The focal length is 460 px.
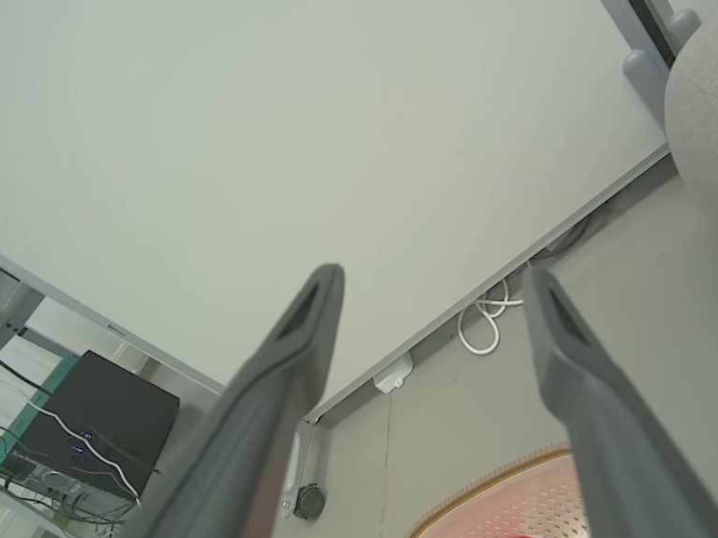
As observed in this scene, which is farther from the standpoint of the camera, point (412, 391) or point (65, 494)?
point (65, 494)

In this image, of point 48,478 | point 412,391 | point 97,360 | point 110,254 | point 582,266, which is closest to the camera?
point 582,266

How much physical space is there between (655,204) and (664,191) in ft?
0.093

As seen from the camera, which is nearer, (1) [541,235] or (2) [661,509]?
(2) [661,509]

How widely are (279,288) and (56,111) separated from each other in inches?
16.41

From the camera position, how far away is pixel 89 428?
6.182ft

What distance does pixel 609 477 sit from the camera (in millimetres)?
61

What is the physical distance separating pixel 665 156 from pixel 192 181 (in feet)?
2.667

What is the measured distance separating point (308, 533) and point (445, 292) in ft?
1.809

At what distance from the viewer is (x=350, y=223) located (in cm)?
77.5

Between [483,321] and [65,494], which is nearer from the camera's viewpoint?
[483,321]

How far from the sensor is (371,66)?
635 mm

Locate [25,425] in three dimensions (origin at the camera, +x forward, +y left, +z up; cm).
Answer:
(172.6, 113.4, -53.5)

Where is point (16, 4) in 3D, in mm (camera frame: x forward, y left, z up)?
(630, 441, 343)

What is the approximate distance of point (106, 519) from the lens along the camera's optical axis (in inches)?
73.45

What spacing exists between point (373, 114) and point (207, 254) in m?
0.375

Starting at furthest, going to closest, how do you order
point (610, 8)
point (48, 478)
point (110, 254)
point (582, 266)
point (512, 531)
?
1. point (48, 478)
2. point (110, 254)
3. point (582, 266)
4. point (610, 8)
5. point (512, 531)

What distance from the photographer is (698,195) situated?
0.364 m

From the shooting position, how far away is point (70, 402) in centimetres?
189.1

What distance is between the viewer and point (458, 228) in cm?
76.7

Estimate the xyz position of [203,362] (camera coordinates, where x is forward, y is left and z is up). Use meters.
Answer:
(0.972, 0.307, -0.188)

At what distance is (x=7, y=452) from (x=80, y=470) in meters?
0.230

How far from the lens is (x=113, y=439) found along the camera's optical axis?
6.441ft
